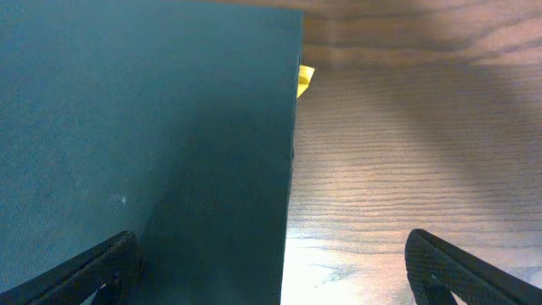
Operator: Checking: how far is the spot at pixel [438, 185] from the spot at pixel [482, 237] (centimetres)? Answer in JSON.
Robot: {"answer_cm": 5.9}
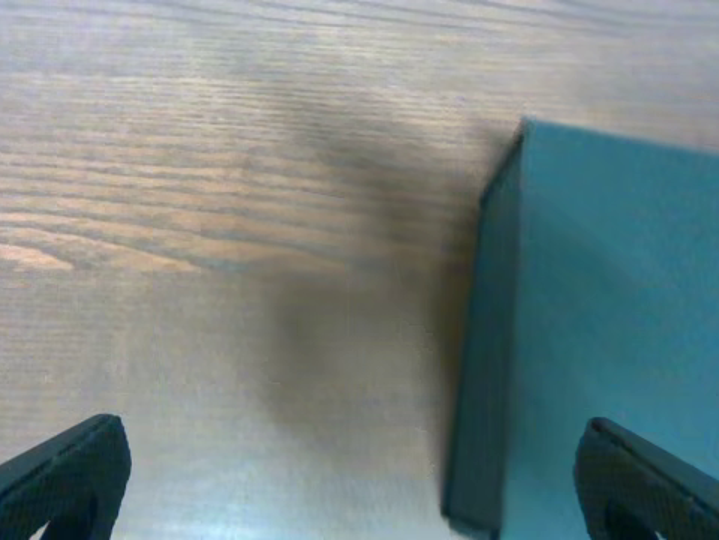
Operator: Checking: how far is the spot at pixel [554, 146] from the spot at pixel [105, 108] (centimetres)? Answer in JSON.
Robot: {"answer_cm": 27.6}
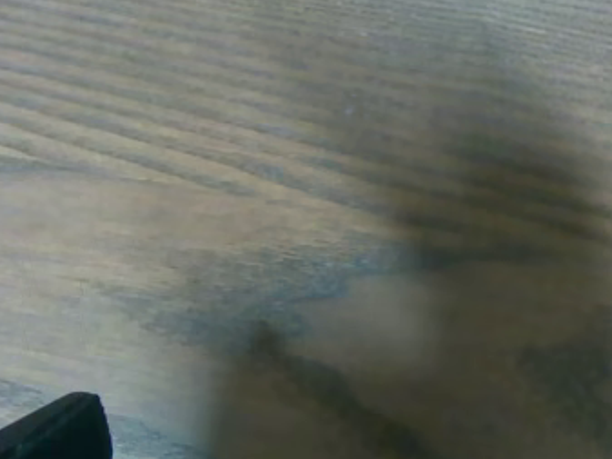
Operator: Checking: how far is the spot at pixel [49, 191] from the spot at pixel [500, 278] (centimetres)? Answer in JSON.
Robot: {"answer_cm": 14.0}
